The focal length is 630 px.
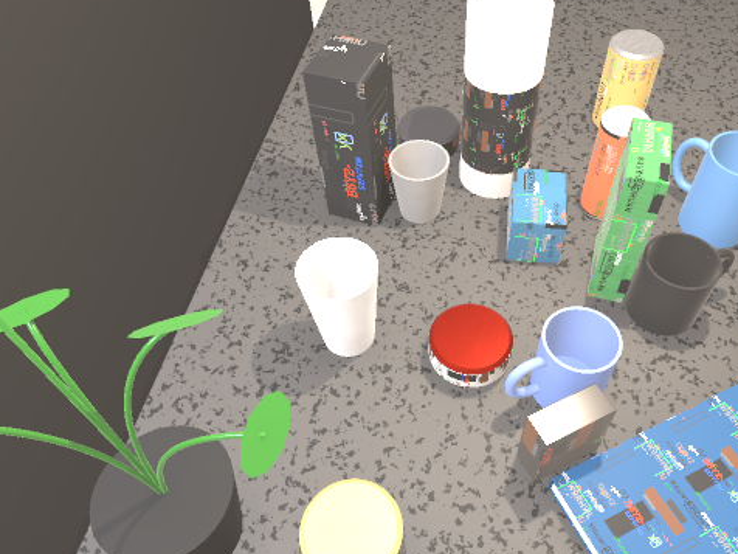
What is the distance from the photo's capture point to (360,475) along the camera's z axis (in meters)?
0.578

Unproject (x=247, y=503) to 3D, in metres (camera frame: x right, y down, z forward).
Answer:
(-0.110, 0.205, 0.572)

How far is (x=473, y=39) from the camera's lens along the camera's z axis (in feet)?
2.107

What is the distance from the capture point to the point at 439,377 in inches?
24.98

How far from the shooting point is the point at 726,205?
661 millimetres

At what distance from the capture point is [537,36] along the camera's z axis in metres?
0.621

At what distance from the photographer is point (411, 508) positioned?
1.821ft

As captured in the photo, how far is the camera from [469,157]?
0.760 m

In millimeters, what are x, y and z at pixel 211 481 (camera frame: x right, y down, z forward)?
(-120, 157, 487)

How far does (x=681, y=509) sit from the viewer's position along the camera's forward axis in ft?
1.677

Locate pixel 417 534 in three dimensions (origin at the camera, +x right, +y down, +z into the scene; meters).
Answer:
(0.043, 0.224, 0.540)

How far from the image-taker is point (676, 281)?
67.1cm
